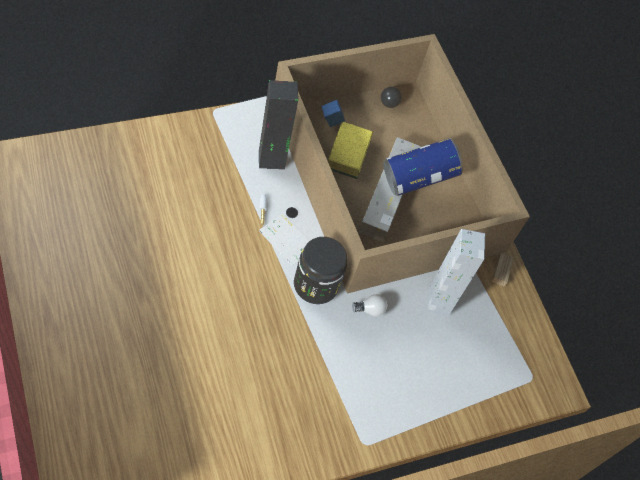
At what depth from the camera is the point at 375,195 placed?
1.554 metres

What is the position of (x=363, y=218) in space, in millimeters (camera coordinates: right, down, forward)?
(75, -37, 1573)

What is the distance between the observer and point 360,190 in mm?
1601

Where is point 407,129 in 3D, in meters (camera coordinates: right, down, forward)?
(0.162, -0.204, 1.684)

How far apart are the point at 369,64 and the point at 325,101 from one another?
109mm

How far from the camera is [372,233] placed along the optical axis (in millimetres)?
1542

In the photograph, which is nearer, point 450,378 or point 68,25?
point 450,378

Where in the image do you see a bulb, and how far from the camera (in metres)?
[371, 305], 1.459 metres

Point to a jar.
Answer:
(320,270)

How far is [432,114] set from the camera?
1708mm

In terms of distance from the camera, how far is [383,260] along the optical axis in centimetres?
143.1

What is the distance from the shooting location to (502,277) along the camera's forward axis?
5.055 feet

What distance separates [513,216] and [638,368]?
1166mm

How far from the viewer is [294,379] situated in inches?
55.59

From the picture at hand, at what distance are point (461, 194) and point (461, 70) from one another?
134.3 centimetres

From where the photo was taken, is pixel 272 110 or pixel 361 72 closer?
pixel 272 110

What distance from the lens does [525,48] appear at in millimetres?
2965

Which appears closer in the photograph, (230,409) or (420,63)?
(230,409)

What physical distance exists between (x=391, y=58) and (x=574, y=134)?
1335mm
